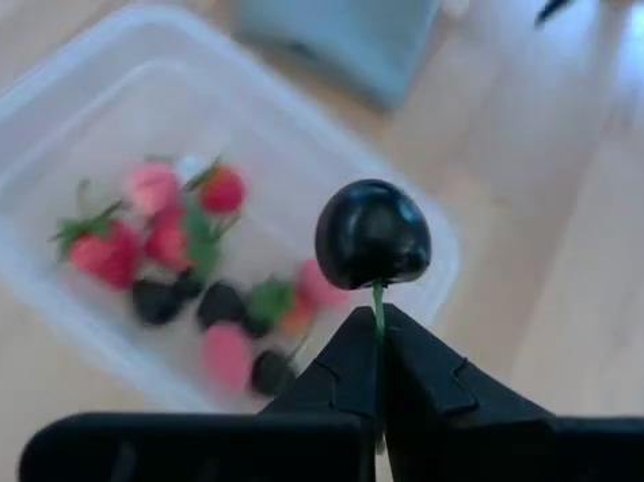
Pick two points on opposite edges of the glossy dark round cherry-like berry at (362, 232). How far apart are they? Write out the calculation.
Real size ≈ 2.6 cm
Endpoints: (331, 198), (409, 282)
Apparent size = √((409 - 331)² + (282 - 198)²) = 115 px
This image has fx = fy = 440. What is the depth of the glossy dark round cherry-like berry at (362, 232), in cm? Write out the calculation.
Distance from the camera = focal length × real size / apparent size = 440 × 2.6 / 115 = 9.9 cm
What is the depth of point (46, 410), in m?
0.20
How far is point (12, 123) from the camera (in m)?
0.16
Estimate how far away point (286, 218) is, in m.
0.26
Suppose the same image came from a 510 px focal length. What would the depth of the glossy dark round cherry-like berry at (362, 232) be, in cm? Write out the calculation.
Distance from the camera = focal length × real size / apparent size = 510 × 2.6 / 115 = 11.5 cm
